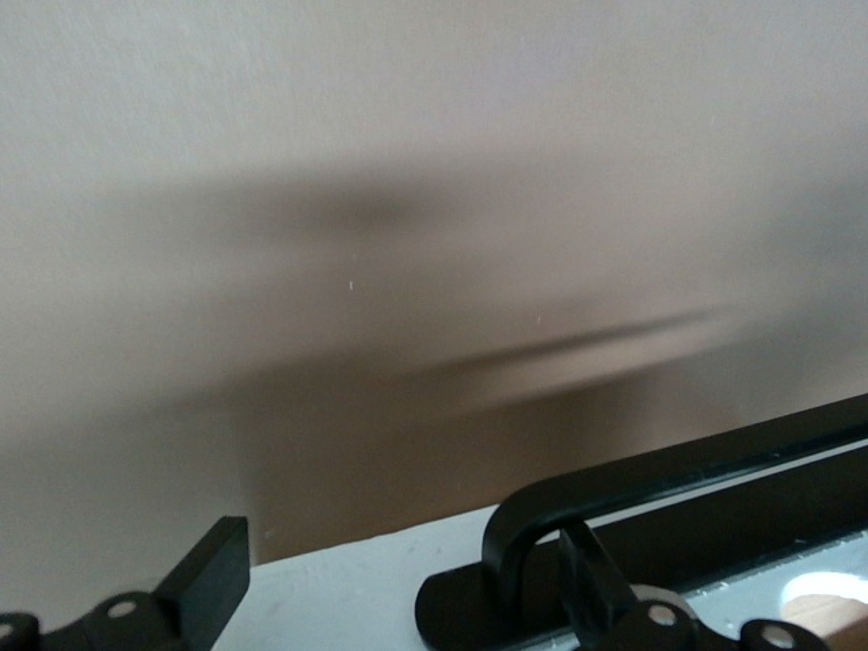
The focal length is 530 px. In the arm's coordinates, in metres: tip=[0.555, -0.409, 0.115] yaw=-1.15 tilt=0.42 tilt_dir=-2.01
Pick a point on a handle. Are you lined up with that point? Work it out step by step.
Handle: at (651, 482)
Going straight down, the gripper lands at: (351, 366)
Error right in the picture ≈ 0.063 m
Error up in the picture ≈ 0.026 m, ignoring height (the point only appears below the landing spot because of the viewpoint)
Picture right, in the arm's axes = (cos(yaw), sin(yaw)) = (cos(-1.15), sin(-1.15)) = (0.408, -0.913)
Picture up, in the arm's axes = (-sin(yaw), cos(yaw)) = (0.913, 0.408)
Move = error right · picture right + error up · picture up = 0.063 · (0.408, -0.913) + 0.026 · (0.913, 0.408) = (0.049, -0.047) m
Target = tip + move = (0.555, -0.409) + (0.049, -0.047) = (0.604, -0.456) m
Length of the move = √(0.049² + (-0.047)²) = 0.068 m
Lined up (within 0.02 m)? 0.068 ≥ 0.02, so no
